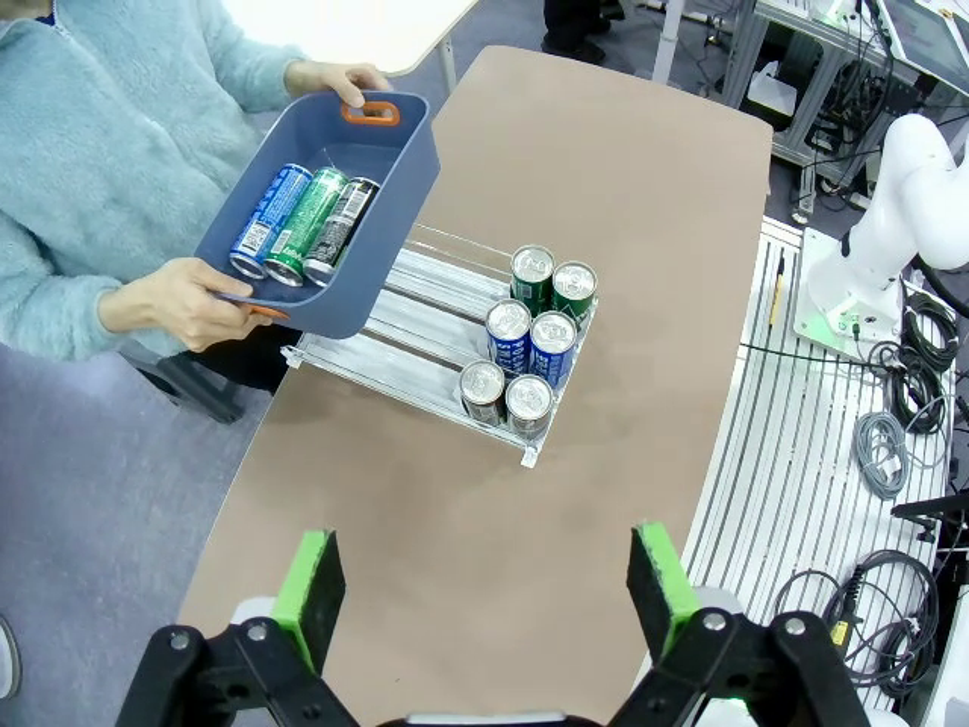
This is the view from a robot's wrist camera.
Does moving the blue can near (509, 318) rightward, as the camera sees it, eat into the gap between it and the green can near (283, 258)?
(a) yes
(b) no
b
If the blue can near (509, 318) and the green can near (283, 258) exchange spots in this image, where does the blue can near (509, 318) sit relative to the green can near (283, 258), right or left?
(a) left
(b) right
a
